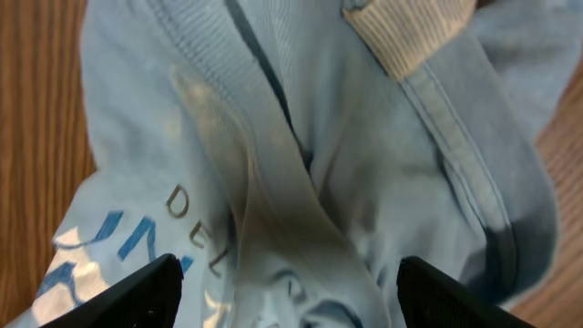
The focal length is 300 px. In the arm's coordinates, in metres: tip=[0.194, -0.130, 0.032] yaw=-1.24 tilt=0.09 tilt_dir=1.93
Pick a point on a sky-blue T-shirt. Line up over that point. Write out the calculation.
Sky-blue T-shirt: at (301, 164)
Spot straight below the gripper: (295, 215)
Error right in the picture ≈ 0.002 m
Error up in the picture ≈ 0.021 m
Picture right, in the arm's axes = (cos(yaw), sin(yaw)) = (cos(-1.24), sin(-1.24)) = (0.325, -0.946)
Picture up, in the arm's axes = (-sin(yaw), cos(yaw)) = (0.946, 0.325)
Move = error right * picture right + error up * picture up = 0.002 * (0.325, -0.946) + 0.021 * (0.946, 0.325) = (0.021, 0.005) m
Goal = tip + move = (0.194, -0.130) + (0.021, 0.005) = (0.215, -0.125) m
Distance to move = sqrt(0.021^2 + 0.005^2) = 0.022 m
Lined up to begin with (within 0.02 m)? 0.022 >= 0.02, so no
